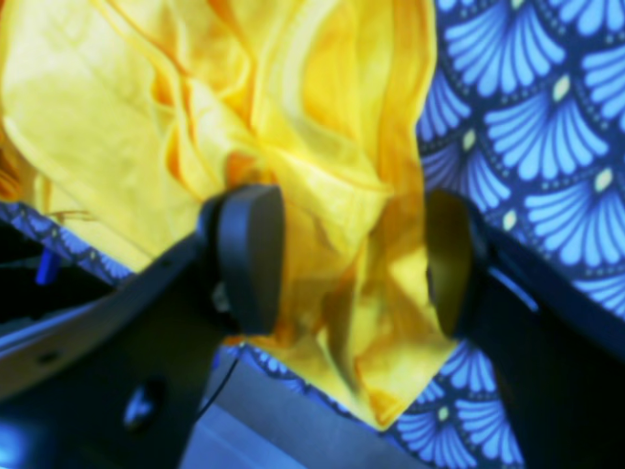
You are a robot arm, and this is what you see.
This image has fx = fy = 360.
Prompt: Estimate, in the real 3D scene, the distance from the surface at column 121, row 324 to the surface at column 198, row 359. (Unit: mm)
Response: Looks like 25 mm.

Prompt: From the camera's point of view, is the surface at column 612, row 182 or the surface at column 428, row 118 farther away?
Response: The surface at column 428, row 118 is more distant.

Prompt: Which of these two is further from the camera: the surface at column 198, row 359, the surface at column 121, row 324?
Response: The surface at column 198, row 359 sits farther back.

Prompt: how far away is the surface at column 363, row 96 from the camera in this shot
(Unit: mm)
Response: The depth is 119 mm.

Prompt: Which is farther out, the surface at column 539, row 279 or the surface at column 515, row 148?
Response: I'd go with the surface at column 515, row 148.

